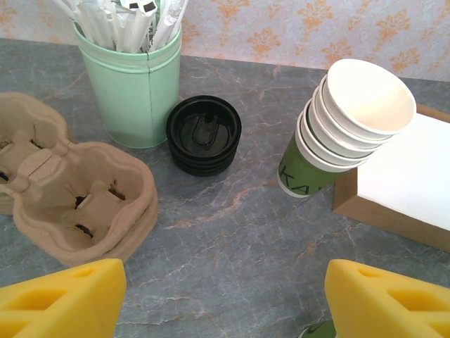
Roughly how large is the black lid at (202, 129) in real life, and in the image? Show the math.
True span: about 9.3 cm
Endpoints: (191, 167), (213, 97)
Span in pixels = sqrt((213 - 191)^2 + (167 - 97)^2) = 73 px
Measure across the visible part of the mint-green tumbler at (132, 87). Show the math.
True span: about 9.7 cm
Endpoints: (92, 86), (178, 89)
Span in pixels = sqrt((178 - 92)^2 + (89 - 86)^2) = 86 px
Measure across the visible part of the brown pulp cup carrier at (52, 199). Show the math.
True span: about 10.0 cm
Endpoints: (30, 238), (87, 142)
Span in pixels = sqrt((87 - 30)^2 + (238 - 142)^2) = 112 px
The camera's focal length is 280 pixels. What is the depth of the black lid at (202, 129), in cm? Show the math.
Distance from the camera = focal length * true span / span in pixels = 280 * 9.3 / 73 = 35.7 cm
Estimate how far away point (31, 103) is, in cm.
28.6
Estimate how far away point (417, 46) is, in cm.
51.0
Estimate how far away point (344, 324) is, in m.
0.081
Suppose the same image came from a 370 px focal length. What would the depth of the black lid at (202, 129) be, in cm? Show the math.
Distance from the camera = focal length * true span / span in pixels = 370 * 9.3 / 73 = 47.1 cm
